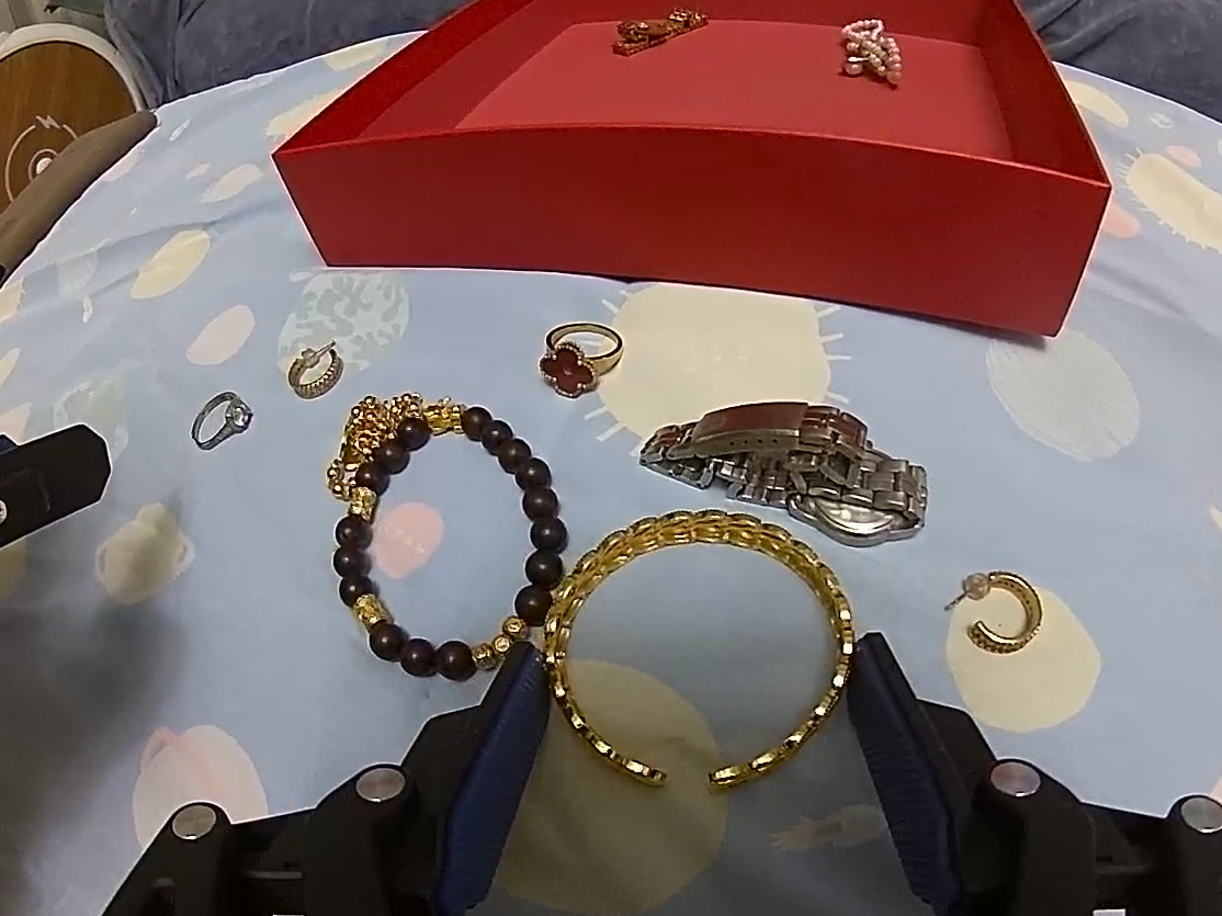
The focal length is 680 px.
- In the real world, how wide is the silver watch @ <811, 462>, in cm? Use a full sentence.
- The physical width of the silver watch @ <811, 462> comes out to 2.4cm.
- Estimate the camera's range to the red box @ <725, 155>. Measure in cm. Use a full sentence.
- Seen from the camera, the red box @ <725, 155> lies at a depth of 14.4cm.
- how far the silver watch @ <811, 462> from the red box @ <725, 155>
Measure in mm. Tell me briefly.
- Straight-line distance, the silver watch @ <811, 462> to the red box @ <725, 155>: 73mm.
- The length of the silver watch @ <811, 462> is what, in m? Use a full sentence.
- In the real world, the longest dimension of the silver watch @ <811, 462> is about 0.052m.
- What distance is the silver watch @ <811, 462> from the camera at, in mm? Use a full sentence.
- Relative to the camera, the silver watch @ <811, 462> sits at a depth of 137mm.
